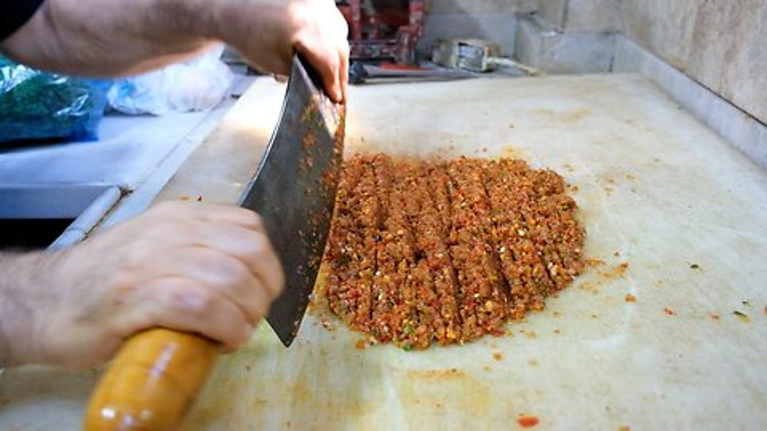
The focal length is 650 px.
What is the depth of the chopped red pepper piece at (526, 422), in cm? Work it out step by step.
Opposite edges: (516, 421), (539, 421)
Actual size ≈ 2.7 cm
Apparent size = 539 − 516 = 23 px
Distance = focal length × actual size / apparent size = 650 × 2.7 / 23 = 76.3 cm
